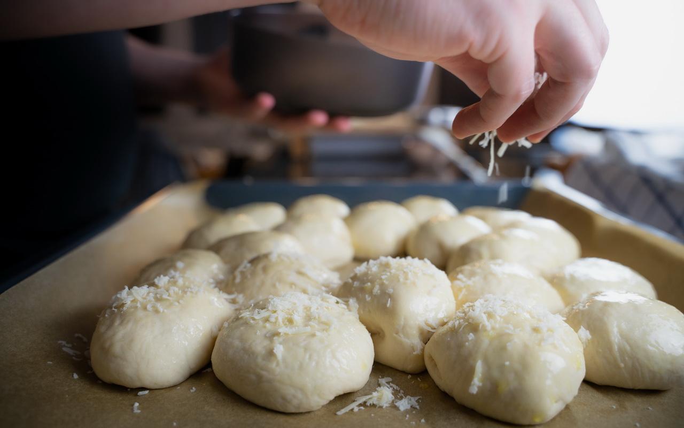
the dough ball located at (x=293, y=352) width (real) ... 2.8 inches
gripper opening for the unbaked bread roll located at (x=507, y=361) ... 2.7 inches
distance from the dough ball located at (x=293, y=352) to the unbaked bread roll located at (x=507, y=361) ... 3.6 inches
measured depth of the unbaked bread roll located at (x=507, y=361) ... 10.9 inches
